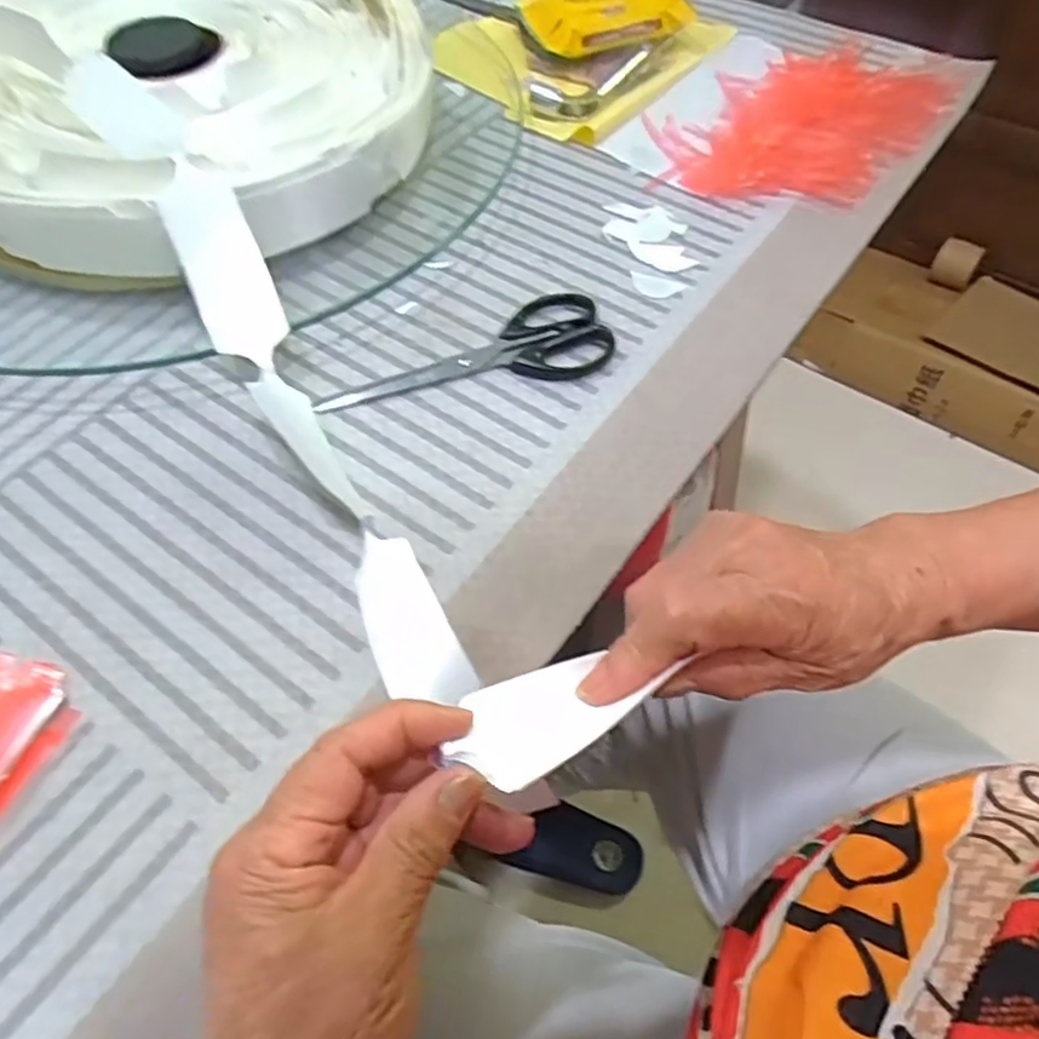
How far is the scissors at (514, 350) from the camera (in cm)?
42.8
